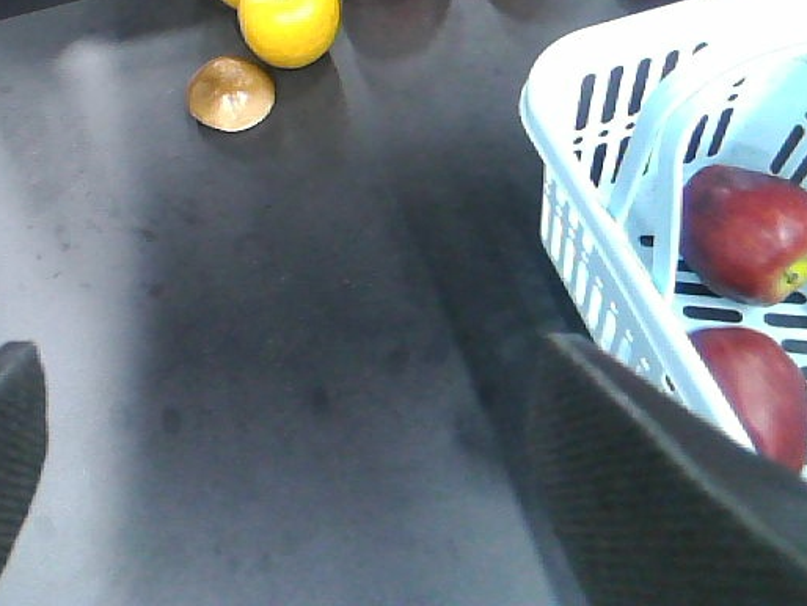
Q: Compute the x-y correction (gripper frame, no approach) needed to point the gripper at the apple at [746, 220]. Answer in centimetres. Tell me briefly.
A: You'd move 25.4 centimeters right and 9.9 centimeters down.
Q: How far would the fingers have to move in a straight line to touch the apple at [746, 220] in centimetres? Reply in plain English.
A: Straight-line range from the fingertips to the apple at [746, 220]: 39.9 centimeters.
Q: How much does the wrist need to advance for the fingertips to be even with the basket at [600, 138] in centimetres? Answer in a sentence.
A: To be level with the basket at [600, 138], the gripper must still advance 34.8 centimeters.
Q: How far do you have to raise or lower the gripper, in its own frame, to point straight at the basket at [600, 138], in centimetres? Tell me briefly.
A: Move the gripper 7.0 centimeters down.
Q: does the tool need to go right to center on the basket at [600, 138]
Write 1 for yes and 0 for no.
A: 1
